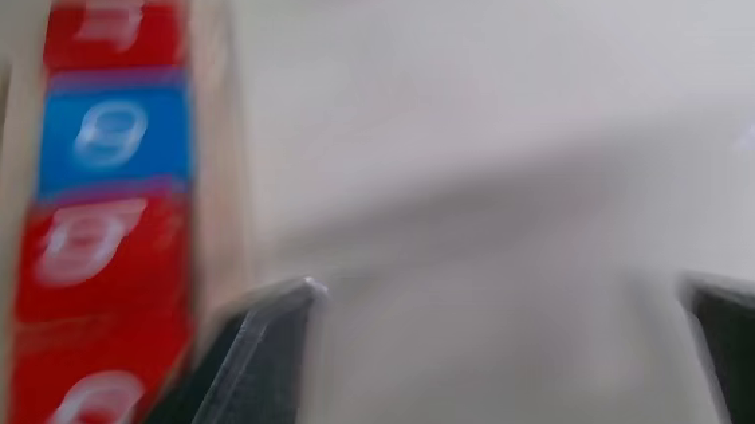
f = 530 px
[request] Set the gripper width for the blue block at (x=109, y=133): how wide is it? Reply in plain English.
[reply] Somewhere near 32 mm.
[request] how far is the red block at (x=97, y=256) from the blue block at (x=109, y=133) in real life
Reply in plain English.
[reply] It comes to 32 mm.
